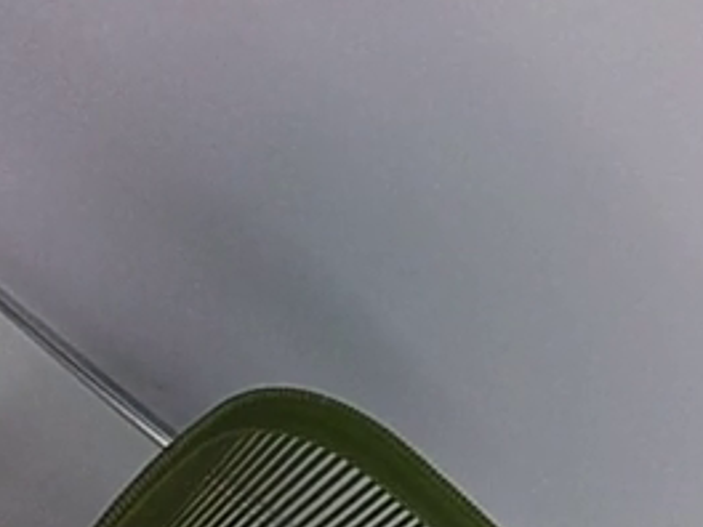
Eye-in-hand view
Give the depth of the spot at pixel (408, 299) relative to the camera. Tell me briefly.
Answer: I'd say 626 mm.
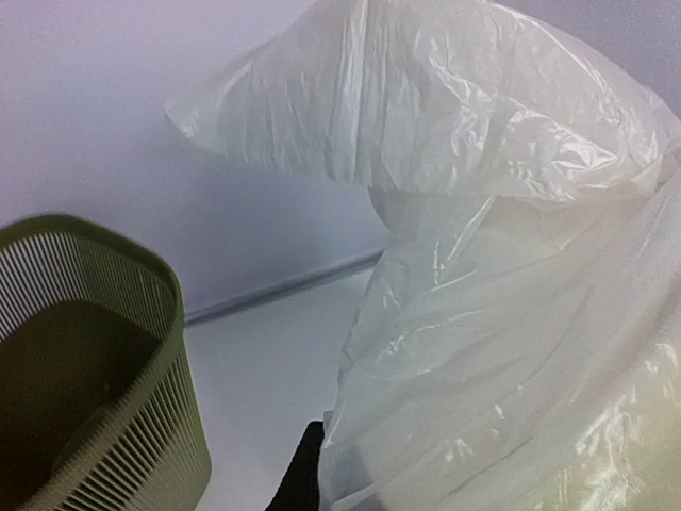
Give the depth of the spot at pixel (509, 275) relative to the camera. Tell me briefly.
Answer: I'd say 222 mm.
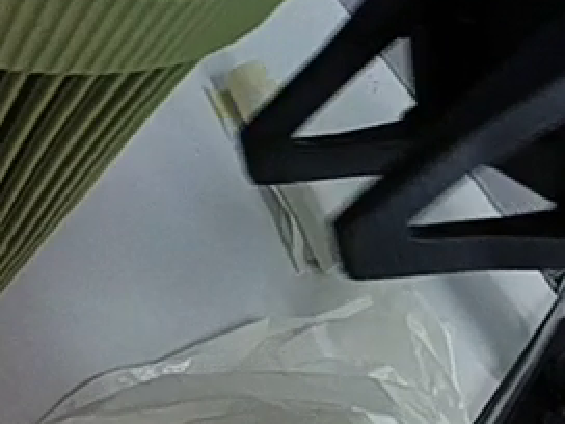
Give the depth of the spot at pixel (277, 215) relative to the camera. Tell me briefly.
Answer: I'd say 518 mm.
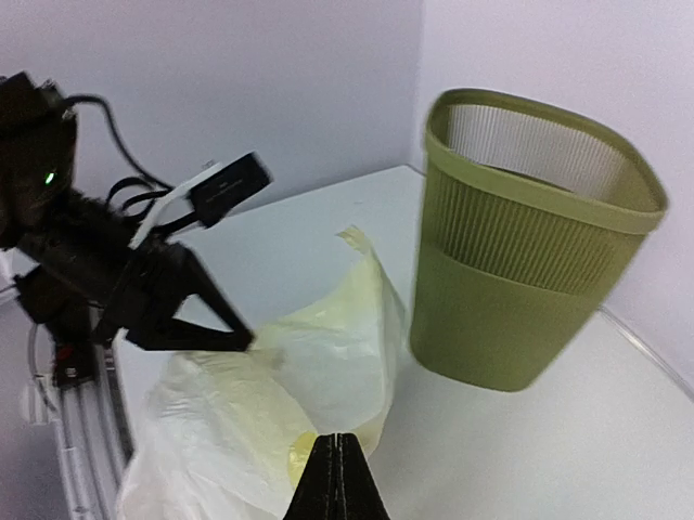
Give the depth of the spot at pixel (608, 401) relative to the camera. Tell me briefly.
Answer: I'd say 406 mm.
